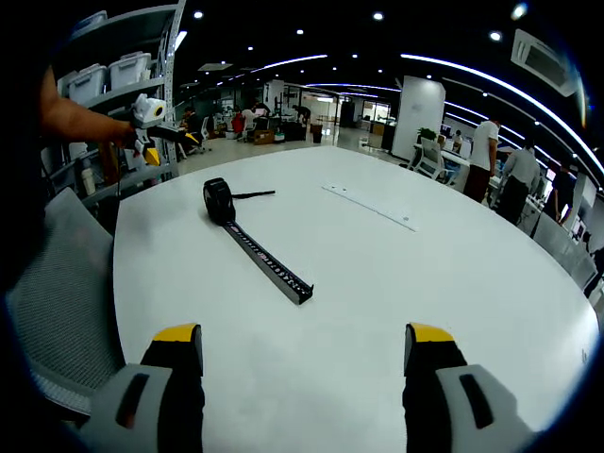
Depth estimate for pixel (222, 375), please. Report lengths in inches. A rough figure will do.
6 inches.
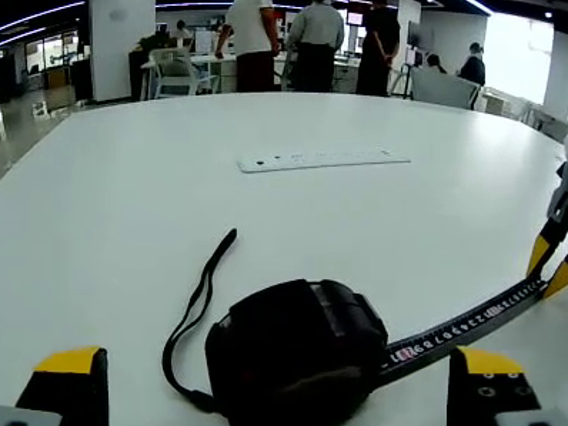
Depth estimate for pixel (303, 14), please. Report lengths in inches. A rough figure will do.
95 inches.
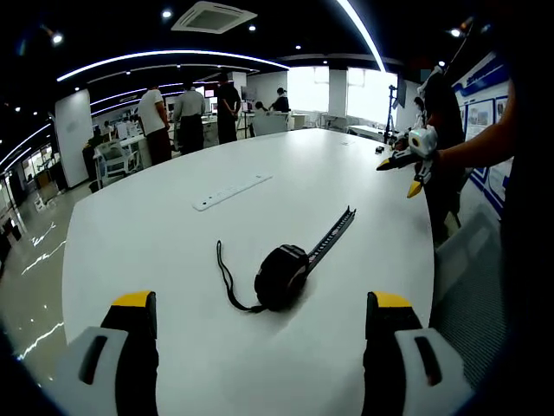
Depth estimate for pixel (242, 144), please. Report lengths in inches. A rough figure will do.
44 inches.
